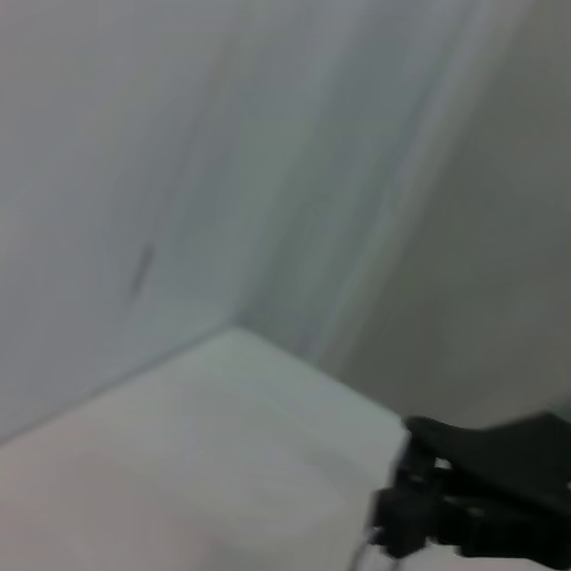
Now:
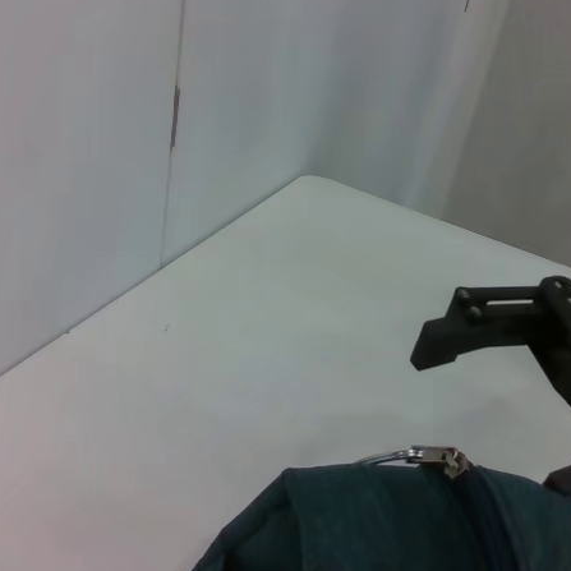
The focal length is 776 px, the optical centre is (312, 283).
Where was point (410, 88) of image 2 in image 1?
[330, 258]
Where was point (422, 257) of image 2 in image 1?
[323, 417]
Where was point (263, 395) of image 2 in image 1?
[169, 531]
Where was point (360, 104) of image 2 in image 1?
[287, 268]
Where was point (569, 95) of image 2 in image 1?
[463, 283]
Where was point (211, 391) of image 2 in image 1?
[122, 521]
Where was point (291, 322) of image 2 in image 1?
[202, 463]
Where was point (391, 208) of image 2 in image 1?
[301, 367]
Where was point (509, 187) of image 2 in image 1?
[401, 354]
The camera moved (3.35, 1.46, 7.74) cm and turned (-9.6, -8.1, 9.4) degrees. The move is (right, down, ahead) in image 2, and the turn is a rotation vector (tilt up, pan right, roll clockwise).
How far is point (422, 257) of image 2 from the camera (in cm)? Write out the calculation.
In image 1: (323, 417)
Lens distortion: small
Corrected for the turn = (323, 417) rotated by (9.6, 8.1, -9.4) degrees = (444, 274)
Parallax in x = 444 - 422 = 22 px
Pixels from centre = 444 - 312 = 132 px
Depth = (focal length * move right - pixels from centre * move ahead) / parallax = (776 * 3.35 - 132 * 7.74) / 22 = (2599.6 - 1021.68) / 22 = 1577.92 / 22 = 71.7 cm
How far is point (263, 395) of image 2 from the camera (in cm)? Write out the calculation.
In image 1: (169, 531)
Lens distortion: small
Corrected for the turn = (169, 531) rotated by (9.6, 8.1, -9.4) degrees = (313, 402)
Parallax in x = 313 - 263 = 50 px
Pixels from centre = 313 - 312 = 1 px
Depth = (focal length * move right - pixels from centre * move ahead) / parallax = (776 * 3.35 - 1 * 7.74) / 50 = (2599.6 - 7.74) / 50 = 2591.86 / 50 = 51.8 cm
